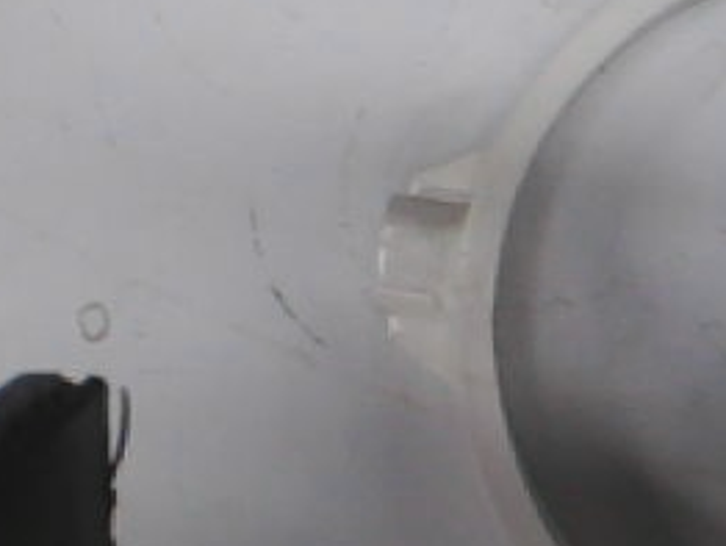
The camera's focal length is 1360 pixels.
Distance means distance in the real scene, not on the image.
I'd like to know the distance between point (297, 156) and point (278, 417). about 3.9 cm
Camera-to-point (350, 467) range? about 20.9 cm
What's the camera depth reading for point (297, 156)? about 20.9 cm
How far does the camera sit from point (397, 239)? about 20.8 cm
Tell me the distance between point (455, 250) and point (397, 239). about 0.9 cm
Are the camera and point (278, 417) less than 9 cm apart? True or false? false
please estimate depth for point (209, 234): about 21.1 cm
